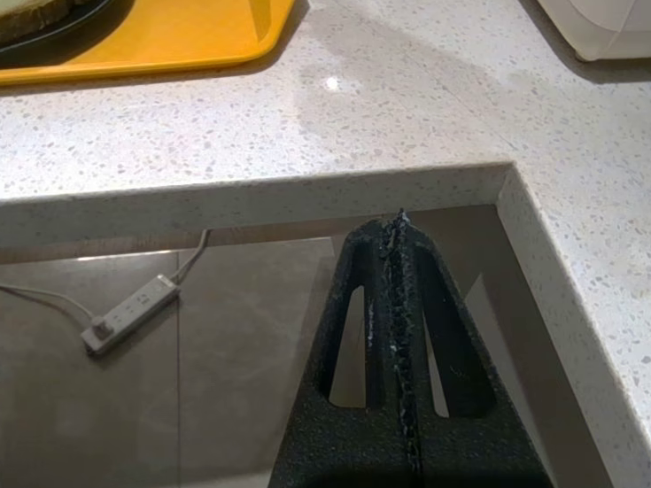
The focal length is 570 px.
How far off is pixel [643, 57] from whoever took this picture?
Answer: 39.8 cm from the camera.
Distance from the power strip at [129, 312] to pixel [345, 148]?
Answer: The distance is about 97.6 cm.
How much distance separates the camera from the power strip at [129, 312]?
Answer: The depth is 118.5 cm.
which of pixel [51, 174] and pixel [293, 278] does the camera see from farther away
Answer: Pixel [293, 278], it's more distant.
